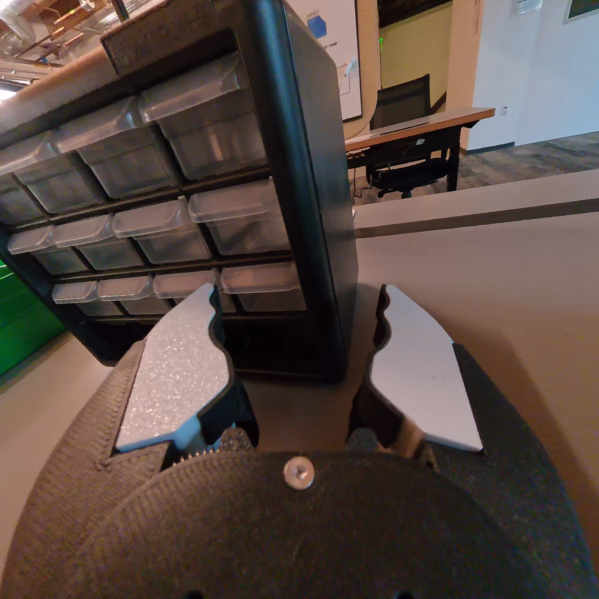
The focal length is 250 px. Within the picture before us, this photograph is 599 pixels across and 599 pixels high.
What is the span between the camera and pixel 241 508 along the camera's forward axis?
0.147 ft

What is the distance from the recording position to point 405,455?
0.214 feet

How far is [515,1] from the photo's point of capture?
2.821 metres

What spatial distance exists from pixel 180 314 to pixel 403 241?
35.7 centimetres

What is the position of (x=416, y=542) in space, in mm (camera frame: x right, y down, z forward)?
(19, 40, 41)

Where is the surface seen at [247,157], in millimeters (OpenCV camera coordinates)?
(-25, -68, 120)

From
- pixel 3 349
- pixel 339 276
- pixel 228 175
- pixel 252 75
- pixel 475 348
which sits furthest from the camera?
pixel 3 349

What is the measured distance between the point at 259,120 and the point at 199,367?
0.098 meters

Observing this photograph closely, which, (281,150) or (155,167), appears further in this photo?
(155,167)

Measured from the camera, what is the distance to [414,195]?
2770mm

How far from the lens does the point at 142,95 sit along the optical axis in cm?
11.1

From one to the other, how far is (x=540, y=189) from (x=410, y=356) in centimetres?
53.2

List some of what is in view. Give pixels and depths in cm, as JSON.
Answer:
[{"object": "tan table", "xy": [486, 291], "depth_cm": 24.7}, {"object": "black cabinet", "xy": [301, 162], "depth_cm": 11.1}]

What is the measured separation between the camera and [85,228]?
0.545 feet

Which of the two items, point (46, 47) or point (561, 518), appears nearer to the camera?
point (561, 518)

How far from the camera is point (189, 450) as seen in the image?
2.51 inches

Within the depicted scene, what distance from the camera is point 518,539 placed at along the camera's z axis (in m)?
0.045

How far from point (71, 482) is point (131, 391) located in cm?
2.2
